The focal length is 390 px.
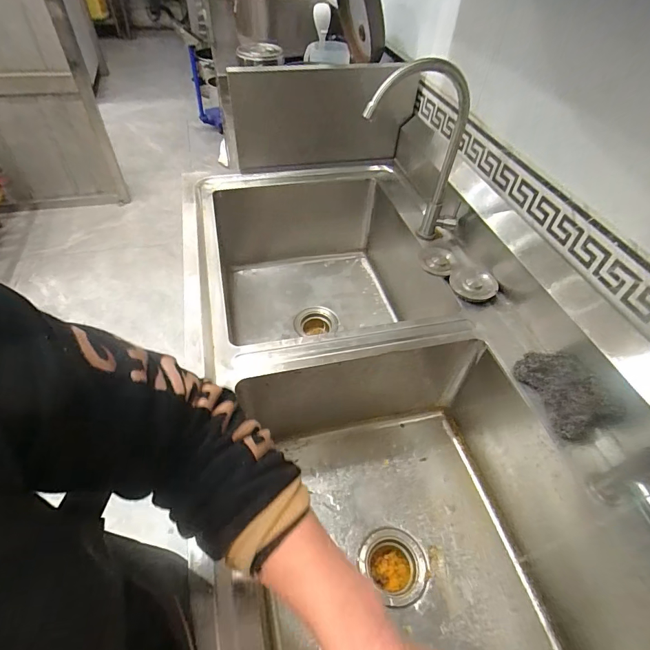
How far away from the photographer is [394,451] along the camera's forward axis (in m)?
0.767

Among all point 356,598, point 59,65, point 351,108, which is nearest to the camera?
point 356,598

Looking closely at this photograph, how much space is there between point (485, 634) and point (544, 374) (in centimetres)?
40.0

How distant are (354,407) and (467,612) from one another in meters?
0.357

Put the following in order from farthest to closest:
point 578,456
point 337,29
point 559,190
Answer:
point 337,29
point 559,190
point 578,456

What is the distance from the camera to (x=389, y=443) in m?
0.773

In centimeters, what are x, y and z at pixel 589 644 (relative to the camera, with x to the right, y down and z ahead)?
(36.1, 43.6, 53.4)

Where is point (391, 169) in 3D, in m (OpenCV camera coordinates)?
(0.175, -0.409, 1.029)

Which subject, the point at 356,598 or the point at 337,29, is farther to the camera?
the point at 337,29

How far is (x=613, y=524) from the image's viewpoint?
1.554 ft

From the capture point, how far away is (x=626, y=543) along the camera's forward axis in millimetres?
460

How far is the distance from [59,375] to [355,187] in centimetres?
91.3

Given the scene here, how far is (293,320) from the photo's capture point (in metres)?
0.979

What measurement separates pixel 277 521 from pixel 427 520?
1.683 feet

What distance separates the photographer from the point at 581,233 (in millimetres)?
599

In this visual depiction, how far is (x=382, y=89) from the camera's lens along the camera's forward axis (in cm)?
58.4

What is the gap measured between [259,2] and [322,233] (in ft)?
2.544

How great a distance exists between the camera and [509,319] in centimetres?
68.7

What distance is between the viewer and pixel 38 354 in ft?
0.633

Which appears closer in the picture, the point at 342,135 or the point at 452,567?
the point at 452,567

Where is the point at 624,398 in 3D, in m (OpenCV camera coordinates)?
(0.394, 0.097, 0.515)

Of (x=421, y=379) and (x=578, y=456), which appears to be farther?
(x=421, y=379)

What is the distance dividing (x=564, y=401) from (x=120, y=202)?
2.325m
